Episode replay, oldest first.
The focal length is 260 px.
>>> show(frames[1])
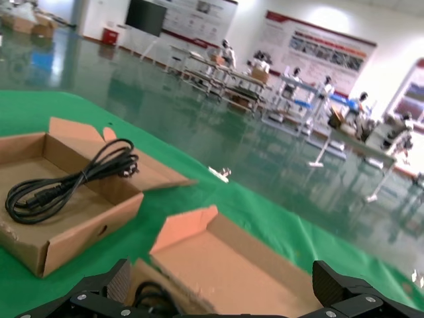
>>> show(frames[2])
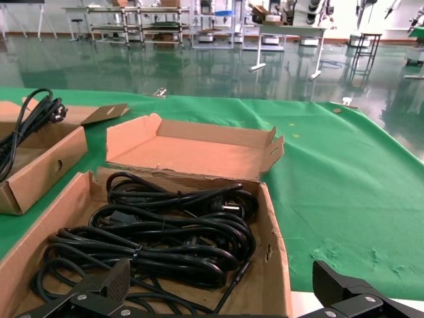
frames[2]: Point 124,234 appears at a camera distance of 0.9 feet.
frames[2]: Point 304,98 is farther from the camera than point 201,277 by 8.1 feet.
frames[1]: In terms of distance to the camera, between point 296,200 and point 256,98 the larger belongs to point 256,98.
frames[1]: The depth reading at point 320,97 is 15.1 feet.
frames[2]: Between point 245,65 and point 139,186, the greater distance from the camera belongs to point 245,65.
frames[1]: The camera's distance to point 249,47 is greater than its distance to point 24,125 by 15.9 feet.
